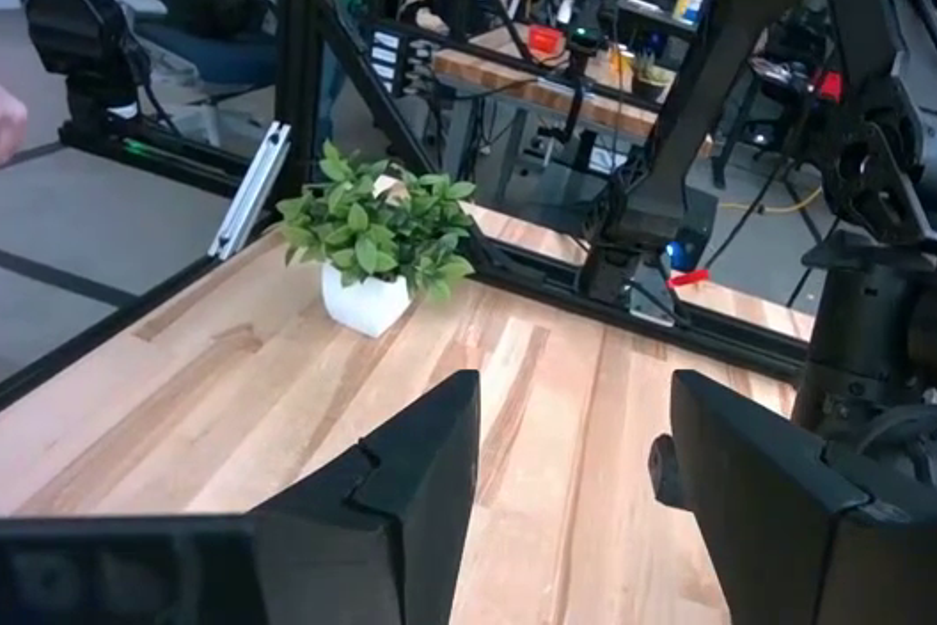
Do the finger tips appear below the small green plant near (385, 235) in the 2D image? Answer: Yes.
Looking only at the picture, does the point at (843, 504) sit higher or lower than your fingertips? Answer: Lower.
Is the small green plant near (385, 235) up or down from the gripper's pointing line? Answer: Down.
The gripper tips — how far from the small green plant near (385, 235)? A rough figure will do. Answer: Approximately 0.35 m.
